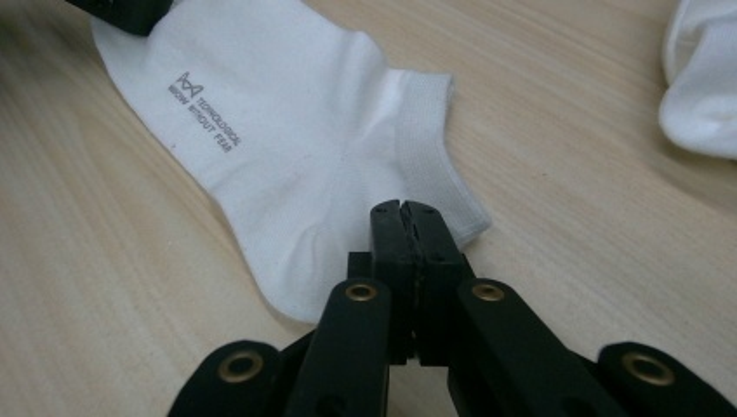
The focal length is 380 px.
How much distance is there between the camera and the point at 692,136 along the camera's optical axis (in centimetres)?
11.4

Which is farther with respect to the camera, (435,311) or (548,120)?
(548,120)

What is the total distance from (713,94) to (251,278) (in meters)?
0.15

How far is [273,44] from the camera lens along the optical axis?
0.479 ft

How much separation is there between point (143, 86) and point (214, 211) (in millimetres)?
71

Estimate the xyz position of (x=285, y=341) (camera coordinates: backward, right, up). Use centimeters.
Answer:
(-9.0, -1.9, -3.2)

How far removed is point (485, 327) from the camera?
60mm

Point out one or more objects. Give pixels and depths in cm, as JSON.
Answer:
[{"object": "sock", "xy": [287, 131], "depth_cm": 12.2}]

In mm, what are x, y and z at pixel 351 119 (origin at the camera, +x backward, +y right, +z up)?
(-120, -5, 28)

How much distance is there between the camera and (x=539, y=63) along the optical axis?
0.475 feet

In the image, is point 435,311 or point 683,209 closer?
point 435,311

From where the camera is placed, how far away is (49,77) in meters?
0.16

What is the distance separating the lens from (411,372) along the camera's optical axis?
10.0 cm

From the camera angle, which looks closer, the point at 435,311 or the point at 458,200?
the point at 435,311

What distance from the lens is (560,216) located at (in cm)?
11.7

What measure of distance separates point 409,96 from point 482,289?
0.08 metres

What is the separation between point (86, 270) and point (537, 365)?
13.2 cm

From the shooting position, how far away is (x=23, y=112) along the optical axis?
15.2 cm
